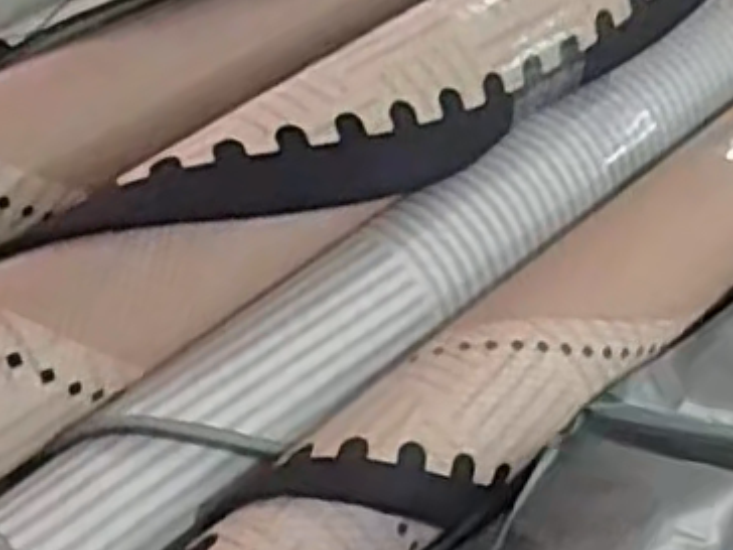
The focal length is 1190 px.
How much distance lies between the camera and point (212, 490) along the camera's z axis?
0.62m

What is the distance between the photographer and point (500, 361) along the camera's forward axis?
0.64 meters

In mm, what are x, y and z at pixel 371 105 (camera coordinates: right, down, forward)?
(3, -98, 702)

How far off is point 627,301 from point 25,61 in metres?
0.40

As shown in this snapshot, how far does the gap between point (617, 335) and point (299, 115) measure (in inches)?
8.84

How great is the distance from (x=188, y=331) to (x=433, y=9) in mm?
267

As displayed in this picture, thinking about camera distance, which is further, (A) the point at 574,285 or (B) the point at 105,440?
(A) the point at 574,285

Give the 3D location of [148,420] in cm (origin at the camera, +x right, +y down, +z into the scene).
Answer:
(-11.5, 7.7, 63.0)

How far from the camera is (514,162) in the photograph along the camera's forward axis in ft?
2.53

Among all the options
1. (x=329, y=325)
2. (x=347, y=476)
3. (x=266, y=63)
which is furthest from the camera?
(x=266, y=63)

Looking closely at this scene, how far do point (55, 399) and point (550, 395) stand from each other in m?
0.26

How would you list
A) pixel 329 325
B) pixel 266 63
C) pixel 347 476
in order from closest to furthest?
pixel 347 476 → pixel 329 325 → pixel 266 63

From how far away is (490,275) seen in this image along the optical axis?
725mm

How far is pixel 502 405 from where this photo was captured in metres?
0.63

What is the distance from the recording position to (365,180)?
28.05 inches

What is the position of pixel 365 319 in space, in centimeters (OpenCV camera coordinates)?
(0.0, 2.7, 69.8)

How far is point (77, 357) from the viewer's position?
2.029 feet

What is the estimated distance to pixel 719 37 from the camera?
880 mm

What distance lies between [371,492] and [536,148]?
290 mm

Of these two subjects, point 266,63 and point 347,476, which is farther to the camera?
point 266,63

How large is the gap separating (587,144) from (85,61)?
328 mm

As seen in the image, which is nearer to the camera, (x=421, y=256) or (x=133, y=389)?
(x=133, y=389)

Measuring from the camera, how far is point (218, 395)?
64.6 cm
